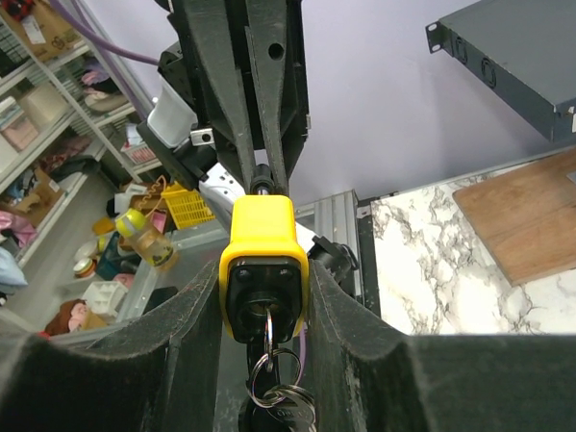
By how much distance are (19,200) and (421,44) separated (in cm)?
204.8

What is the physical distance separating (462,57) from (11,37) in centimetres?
257.9

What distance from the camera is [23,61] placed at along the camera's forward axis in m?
2.213

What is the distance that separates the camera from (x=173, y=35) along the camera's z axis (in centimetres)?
64.5

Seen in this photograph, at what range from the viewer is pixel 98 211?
2814mm

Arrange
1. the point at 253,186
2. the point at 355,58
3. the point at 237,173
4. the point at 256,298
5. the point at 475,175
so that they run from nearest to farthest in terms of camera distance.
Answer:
the point at 256,298 < the point at 253,186 < the point at 237,173 < the point at 355,58 < the point at 475,175

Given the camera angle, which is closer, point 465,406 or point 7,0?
point 465,406

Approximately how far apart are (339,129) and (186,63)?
55.8cm

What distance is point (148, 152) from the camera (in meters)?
2.404

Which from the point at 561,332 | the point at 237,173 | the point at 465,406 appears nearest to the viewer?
the point at 465,406

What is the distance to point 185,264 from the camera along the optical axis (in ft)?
3.014

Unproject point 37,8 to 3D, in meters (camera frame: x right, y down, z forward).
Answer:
(-1.266, -1.051, 1.877)

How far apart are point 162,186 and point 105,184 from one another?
86.1 centimetres

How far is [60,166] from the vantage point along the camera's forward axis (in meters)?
2.389

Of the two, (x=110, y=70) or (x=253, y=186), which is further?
(x=110, y=70)

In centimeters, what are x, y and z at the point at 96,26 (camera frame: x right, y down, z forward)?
(-32.2, -31.9, 62.5)

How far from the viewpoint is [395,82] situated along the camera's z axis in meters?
0.673

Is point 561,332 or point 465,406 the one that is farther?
point 561,332

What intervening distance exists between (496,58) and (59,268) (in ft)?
8.669

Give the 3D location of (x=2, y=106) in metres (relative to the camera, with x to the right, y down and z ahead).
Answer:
(-1.528, -0.586, 1.977)

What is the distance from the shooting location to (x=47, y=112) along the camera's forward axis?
2.267 meters

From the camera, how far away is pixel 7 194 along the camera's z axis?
1.870 meters

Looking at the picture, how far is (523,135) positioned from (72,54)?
2.246 metres
